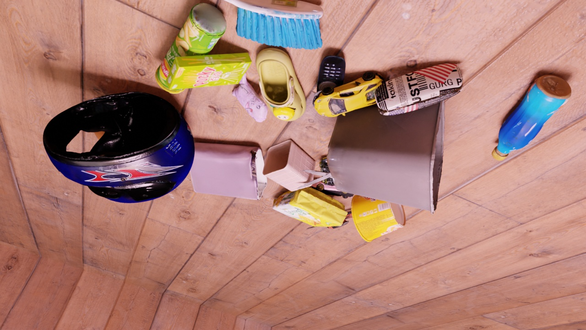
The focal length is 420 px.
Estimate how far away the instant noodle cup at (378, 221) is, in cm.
117.5
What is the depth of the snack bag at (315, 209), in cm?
124.3
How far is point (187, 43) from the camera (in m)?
0.805
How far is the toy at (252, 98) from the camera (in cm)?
92.8
